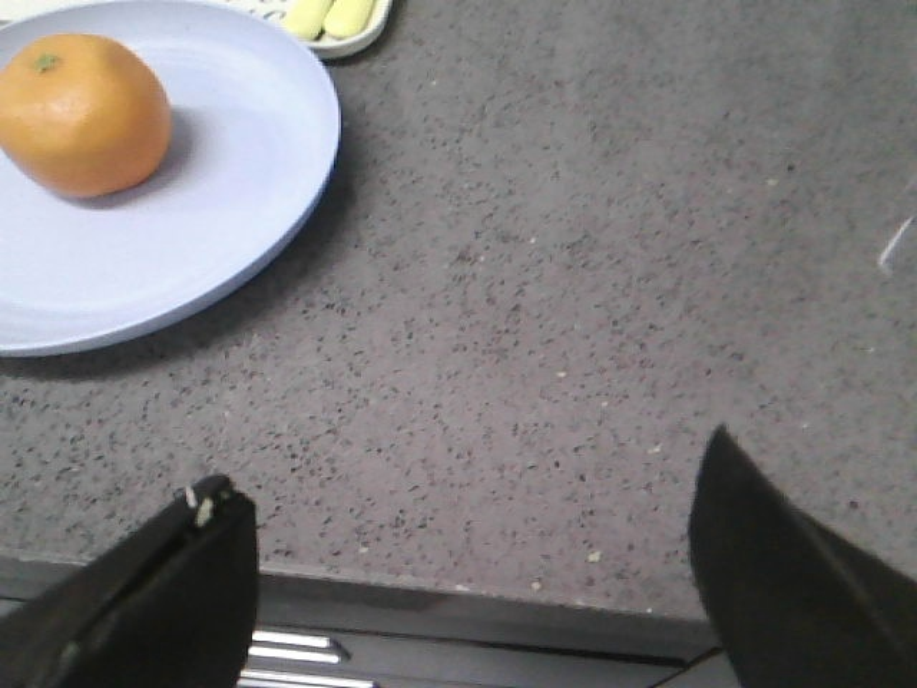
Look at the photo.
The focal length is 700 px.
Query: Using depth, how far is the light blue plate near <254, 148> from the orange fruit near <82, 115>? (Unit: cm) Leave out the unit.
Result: 8.0
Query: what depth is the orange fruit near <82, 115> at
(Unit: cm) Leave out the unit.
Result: 29.1
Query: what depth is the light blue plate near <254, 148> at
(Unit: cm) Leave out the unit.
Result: 35.0
